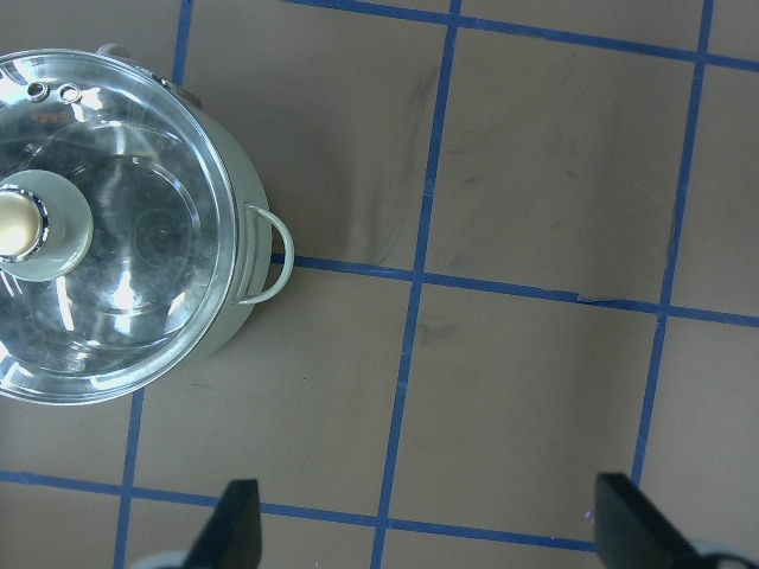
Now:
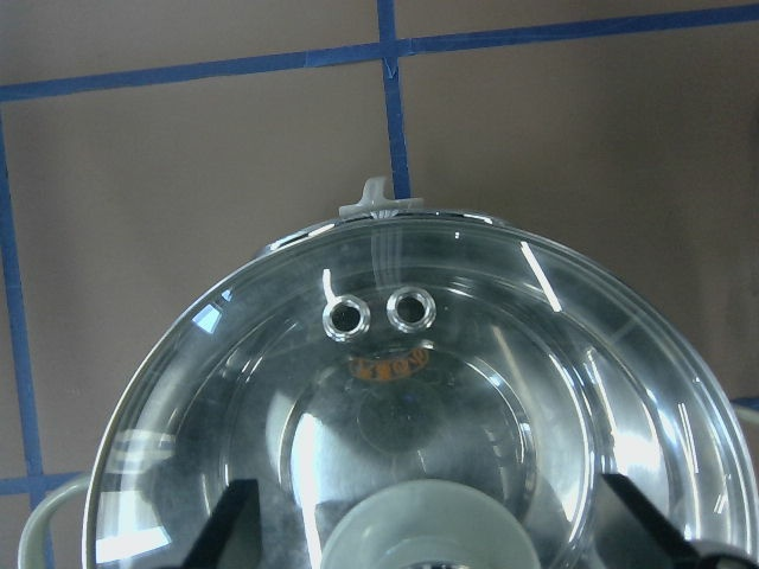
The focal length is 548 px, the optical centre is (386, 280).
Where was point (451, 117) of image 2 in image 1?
[220, 35]
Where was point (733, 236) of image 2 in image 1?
[382, 159]
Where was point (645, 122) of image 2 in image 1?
[344, 71]
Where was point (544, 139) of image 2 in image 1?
[277, 65]
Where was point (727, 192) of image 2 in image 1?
[386, 130]
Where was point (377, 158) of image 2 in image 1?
[166, 49]
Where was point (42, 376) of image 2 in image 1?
out of view
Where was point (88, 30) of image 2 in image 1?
out of view
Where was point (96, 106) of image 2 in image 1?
out of view
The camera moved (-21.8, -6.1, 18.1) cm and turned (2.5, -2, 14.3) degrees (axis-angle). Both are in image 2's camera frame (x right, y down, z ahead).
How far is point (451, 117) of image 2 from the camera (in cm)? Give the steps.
Match in image 1: (220, 35)
Lens distortion: small
With the camera's turn undone = (220, 35) rotated by (-2.5, 2, -14.3) degrees = (192, 110)
Shift in x = 192 - 451 = -259 px
Pixels from centre = 192 - 386 = -194 px
Depth = (focal length * move right - pixels from centre * move ahead) / shift = (548 * (-21.8) - (-194) * 18.1) / (-259) = (-11946.4 - (-3511.4)) / (-259) = -8435 / (-259) = 32.6 cm
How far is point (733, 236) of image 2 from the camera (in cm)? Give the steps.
Match in image 1: (382, 159)
Lens distortion: small
With the camera's turn undone = (382, 159) rotated by (-2.5, 2, -14.3) degrees = (374, 186)
Shift in x = 374 - 733 = -359 px
Pixels from centre = 374 - 386 = -12 px
Depth = (focal length * move right - pixels from centre * move ahead) / shift = (548 * (-21.8) - (-12) * 18.1) / (-359) = (-11946.4 - (-217.2)) / (-359) = -11729.2 / (-359) = 32.7 cm
